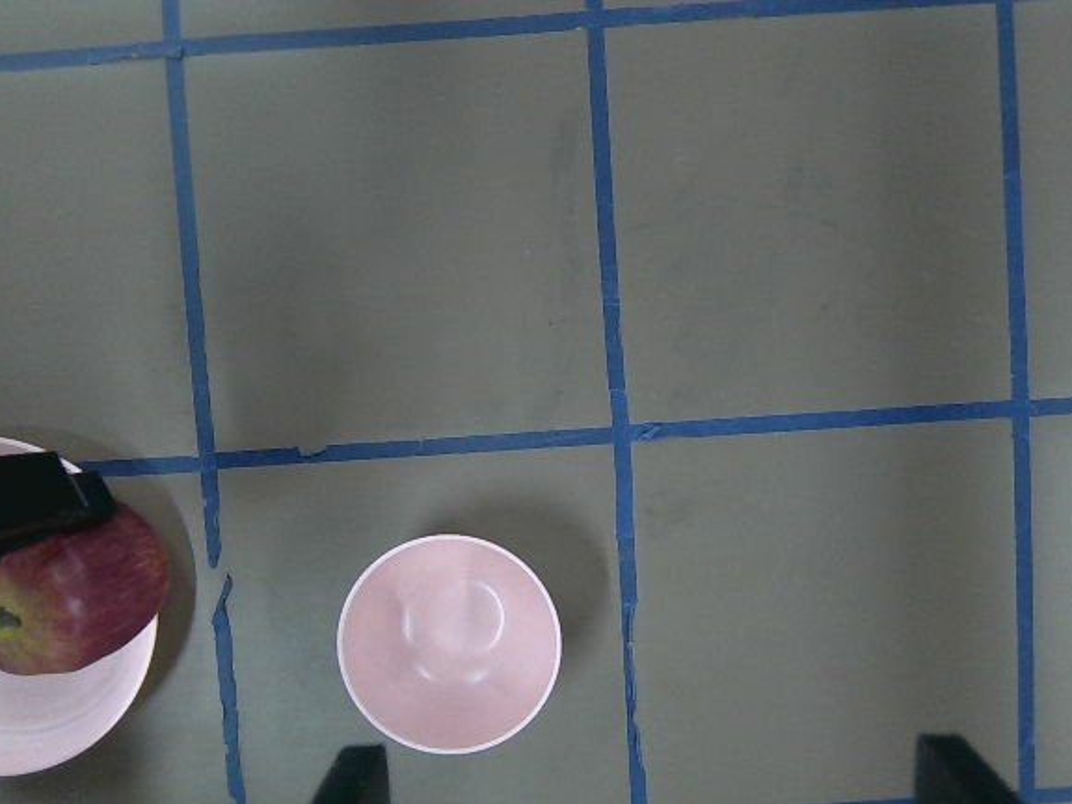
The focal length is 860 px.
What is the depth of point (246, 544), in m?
0.512
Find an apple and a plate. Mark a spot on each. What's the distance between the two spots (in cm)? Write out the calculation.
Apple: pixel (71, 596), depth ~ 44.4 cm
Plate: pixel (449, 624), depth ~ 51.2 cm
Gap in the image plane ~ 18.6 cm
Depth gap = 51.2 - 44.4 = 6.8 cm
Total distance = sqrt(gap in the image plane**2 + depth gap**2) = sqrt(18.6**2 + 6.8**2) = 19.8 cm
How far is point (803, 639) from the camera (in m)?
0.516
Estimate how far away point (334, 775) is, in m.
0.134
